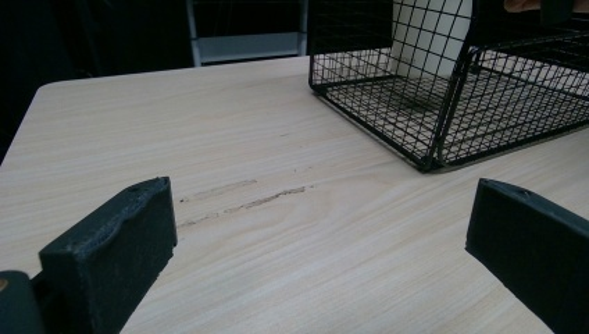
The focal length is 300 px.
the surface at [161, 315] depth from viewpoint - 0.15 m
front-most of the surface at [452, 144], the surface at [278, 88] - the surface at [452, 144]
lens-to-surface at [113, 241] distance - 0.06 m
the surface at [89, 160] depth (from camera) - 0.27 m
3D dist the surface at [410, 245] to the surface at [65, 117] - 0.38 m
